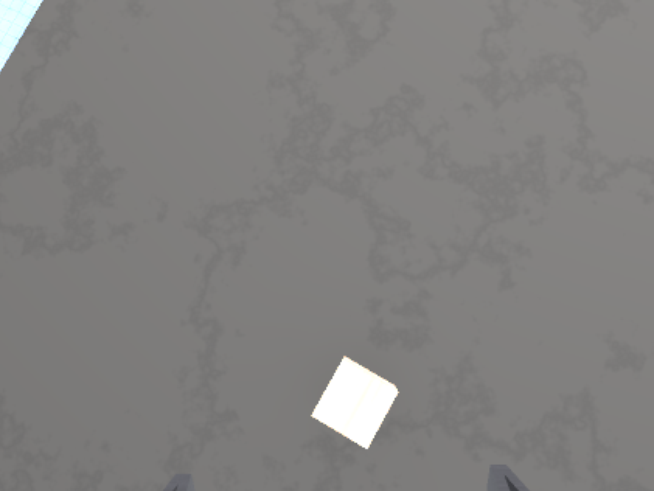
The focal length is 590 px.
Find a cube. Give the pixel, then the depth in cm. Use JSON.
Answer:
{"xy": [354, 403], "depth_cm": 19.9}

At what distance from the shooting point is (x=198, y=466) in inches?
8.69

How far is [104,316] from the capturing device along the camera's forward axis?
23.1cm

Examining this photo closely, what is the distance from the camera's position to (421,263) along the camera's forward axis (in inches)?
8.90

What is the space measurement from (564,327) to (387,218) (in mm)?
78

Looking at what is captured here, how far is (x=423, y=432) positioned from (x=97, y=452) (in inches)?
4.87

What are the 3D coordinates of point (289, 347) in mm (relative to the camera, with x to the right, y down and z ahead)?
(-14, 39, 225)

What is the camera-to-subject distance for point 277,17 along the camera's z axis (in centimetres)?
24.4

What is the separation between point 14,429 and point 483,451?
0.585ft

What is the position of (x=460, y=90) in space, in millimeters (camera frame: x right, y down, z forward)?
(54, -62, 235)

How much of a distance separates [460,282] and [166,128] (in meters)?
0.133

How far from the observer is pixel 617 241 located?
0.223 meters

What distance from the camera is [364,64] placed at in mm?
238

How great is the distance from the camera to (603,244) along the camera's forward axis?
0.732ft

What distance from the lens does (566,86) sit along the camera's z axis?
23.2 cm
